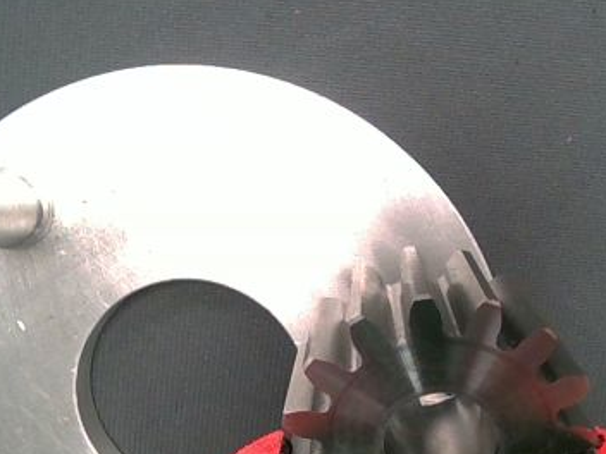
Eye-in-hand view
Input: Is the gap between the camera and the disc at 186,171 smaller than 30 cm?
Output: Yes
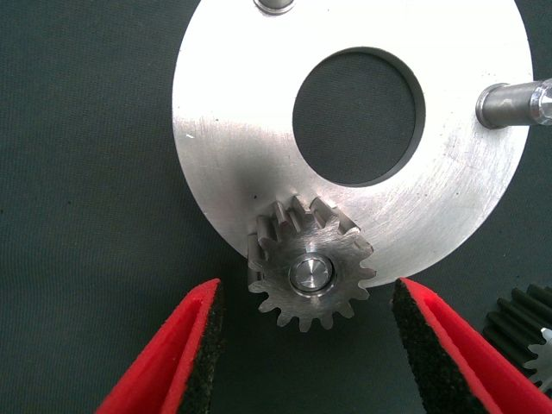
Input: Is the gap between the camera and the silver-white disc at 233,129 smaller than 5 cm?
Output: No
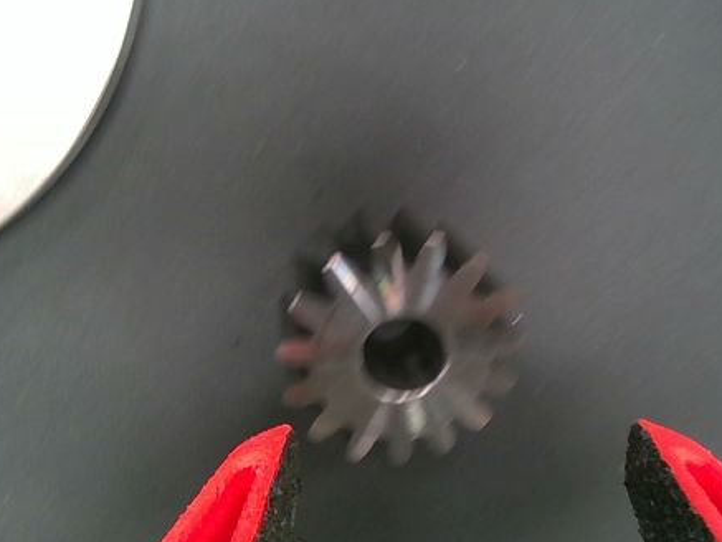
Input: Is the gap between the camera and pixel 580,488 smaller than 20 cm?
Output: Yes
